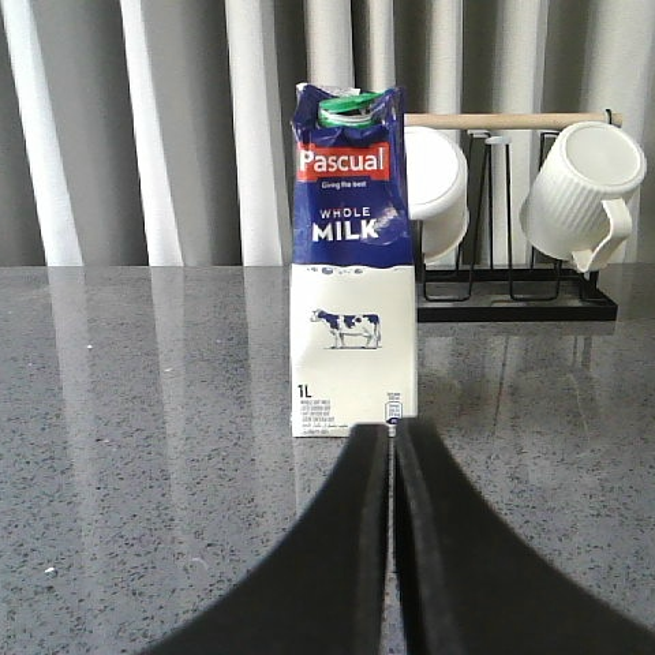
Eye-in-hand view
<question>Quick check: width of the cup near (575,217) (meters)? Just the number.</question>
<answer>0.081</answer>
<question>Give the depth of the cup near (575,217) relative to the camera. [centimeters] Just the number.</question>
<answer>55.0</answer>
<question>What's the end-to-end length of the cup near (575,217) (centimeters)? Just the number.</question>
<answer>11.8</answer>
